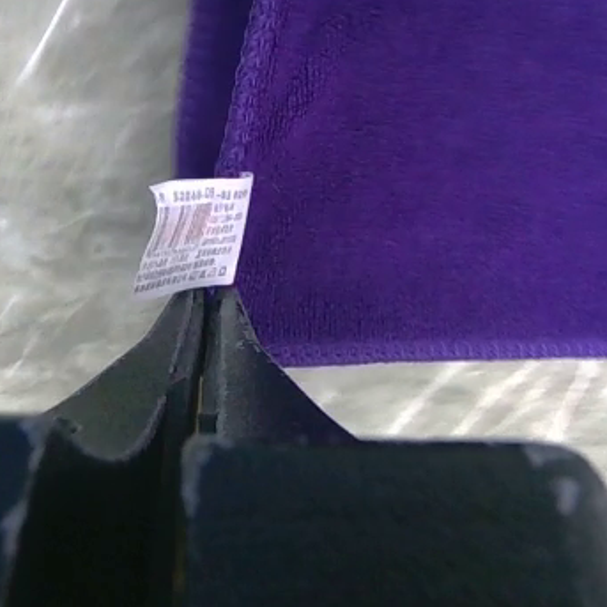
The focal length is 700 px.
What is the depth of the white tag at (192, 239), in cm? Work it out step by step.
Real span ≈ 2.1 cm
Edge pixels: (184, 288), (203, 178)
Apparent span = sqrt((203 - 184)^2 + (288 - 178)^2) = 112 px
Distance from the camera = focal length * real span / apparent span = 700 * 2.1 / 112 = 13.1 cm
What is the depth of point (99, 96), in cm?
16.2
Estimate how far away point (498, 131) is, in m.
0.18
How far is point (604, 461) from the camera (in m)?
0.30
